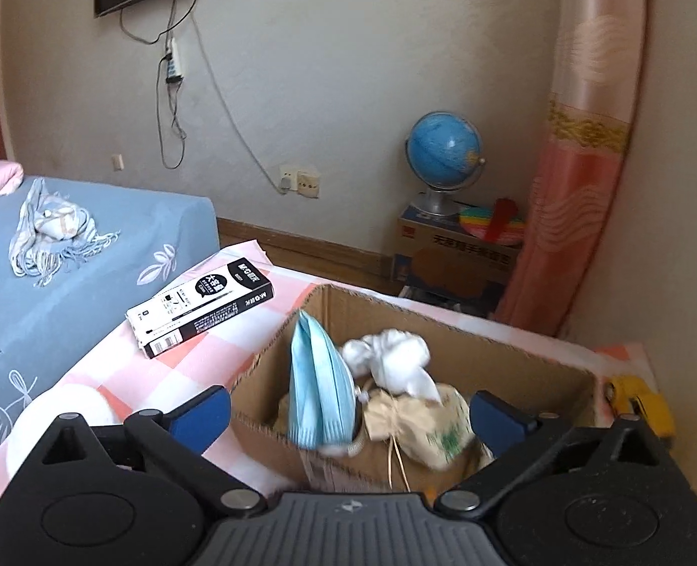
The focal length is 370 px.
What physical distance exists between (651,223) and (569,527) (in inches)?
22.01

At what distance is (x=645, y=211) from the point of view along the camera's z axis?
43.1cm

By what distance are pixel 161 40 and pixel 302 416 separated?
1.64 metres

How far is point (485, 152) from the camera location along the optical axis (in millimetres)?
1015

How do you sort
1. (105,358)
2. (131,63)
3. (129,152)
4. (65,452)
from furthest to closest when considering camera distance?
(129,152) > (131,63) > (105,358) > (65,452)

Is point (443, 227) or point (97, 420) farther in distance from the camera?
point (443, 227)

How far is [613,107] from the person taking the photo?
1.591 feet

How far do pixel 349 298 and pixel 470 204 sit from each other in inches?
36.06

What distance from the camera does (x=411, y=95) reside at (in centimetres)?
100.9

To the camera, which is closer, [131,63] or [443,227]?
[443,227]

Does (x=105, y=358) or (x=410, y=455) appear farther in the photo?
(x=105, y=358)

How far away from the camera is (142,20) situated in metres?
1.13

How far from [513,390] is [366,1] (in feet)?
3.67

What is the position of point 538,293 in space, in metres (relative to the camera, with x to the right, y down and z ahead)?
(0.409, 0.018, 0.730)

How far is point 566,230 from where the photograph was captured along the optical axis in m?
0.64

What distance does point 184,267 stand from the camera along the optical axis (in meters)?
0.82

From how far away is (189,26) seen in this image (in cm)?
109.9

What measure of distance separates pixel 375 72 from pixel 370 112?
0.14m

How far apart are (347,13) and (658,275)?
1.07m

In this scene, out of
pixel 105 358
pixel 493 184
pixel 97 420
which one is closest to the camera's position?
pixel 97 420

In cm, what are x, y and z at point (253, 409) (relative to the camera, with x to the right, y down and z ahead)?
(-6.5, 8.5, 23.8)

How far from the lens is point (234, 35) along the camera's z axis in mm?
1076

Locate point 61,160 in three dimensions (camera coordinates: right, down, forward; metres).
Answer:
(-1.922, -0.859, 1.856)
